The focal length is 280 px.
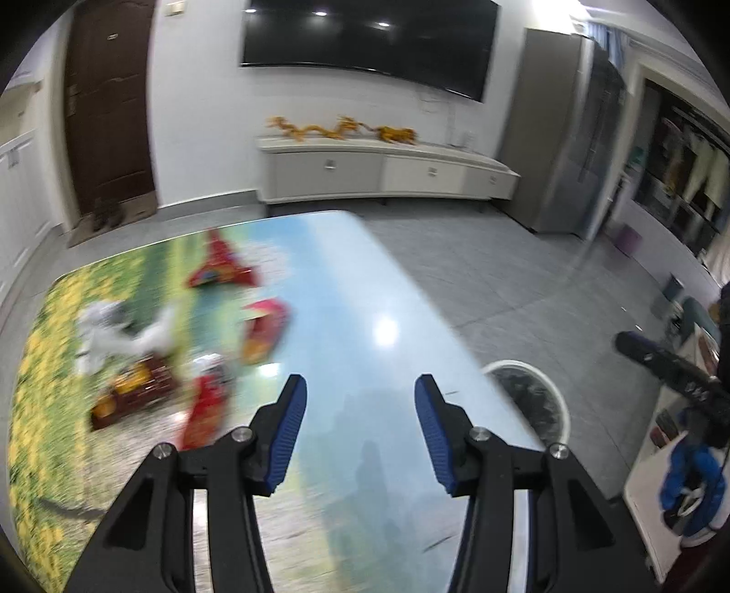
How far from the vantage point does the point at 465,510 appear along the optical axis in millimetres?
164

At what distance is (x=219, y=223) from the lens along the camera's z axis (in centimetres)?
128.1

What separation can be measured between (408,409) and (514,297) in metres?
1.164

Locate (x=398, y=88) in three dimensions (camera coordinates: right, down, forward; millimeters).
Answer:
(220, -1307, 1287)

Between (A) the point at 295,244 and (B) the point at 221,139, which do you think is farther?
(B) the point at 221,139

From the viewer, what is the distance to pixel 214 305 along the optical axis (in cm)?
28.2

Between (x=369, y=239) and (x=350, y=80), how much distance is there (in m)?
1.374

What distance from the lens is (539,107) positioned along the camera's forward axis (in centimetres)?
134.8

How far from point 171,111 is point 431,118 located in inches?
61.64

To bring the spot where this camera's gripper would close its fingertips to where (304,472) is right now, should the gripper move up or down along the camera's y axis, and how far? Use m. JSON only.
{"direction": "down", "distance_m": 0.087}

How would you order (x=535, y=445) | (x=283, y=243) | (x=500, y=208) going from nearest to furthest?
1. (x=535, y=445)
2. (x=283, y=243)
3. (x=500, y=208)

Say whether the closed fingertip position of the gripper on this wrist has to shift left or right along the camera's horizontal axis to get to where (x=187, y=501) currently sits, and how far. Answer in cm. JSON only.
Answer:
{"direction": "left", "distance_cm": 5.2}

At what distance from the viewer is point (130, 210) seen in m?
1.340

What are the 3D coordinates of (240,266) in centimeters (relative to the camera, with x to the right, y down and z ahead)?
(-13.9, -4.7, 29.7)

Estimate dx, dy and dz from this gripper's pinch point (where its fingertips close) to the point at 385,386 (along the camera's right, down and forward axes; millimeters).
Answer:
(22, 36, 112)

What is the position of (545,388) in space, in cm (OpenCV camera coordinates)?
(40.2, 17.6, 49.6)

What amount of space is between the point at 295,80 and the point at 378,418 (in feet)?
5.166

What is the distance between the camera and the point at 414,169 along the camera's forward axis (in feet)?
4.693

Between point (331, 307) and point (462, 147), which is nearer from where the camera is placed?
point (331, 307)

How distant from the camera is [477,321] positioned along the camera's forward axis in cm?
100.6

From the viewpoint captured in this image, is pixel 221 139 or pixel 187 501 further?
pixel 221 139

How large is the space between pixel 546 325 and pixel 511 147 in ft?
5.082

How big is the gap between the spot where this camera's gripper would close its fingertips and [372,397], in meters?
0.112

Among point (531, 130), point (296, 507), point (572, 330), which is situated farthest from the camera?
point (531, 130)

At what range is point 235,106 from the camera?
3.449 ft

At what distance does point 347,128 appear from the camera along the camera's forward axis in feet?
4.204

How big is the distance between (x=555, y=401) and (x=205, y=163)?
1.759 m
